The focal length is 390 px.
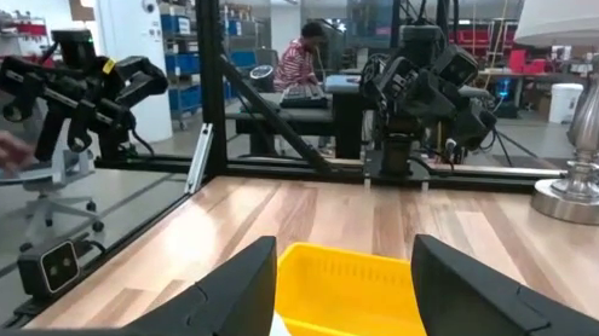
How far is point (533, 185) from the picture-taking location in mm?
740

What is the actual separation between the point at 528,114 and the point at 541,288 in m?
4.628

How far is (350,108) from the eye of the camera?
3.834 feet

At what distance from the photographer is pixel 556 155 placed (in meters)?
2.983

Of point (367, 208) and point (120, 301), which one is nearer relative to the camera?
point (120, 301)

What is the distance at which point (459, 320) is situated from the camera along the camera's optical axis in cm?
7.7

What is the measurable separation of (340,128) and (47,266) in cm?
91.7

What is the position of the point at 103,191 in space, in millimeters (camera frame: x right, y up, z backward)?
(-1246, -152, -2491)

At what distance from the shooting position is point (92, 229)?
1.948 metres

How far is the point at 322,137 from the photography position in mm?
1305

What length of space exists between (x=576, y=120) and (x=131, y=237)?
68.8 centimetres

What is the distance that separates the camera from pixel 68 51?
0.620 metres

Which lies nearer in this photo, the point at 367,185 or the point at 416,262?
the point at 416,262

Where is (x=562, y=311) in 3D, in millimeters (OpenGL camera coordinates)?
(43, -24, -63)

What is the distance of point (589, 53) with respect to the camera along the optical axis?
58.6 centimetres

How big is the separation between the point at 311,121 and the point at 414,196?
2.048 feet

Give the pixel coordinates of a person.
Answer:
[306, 56]
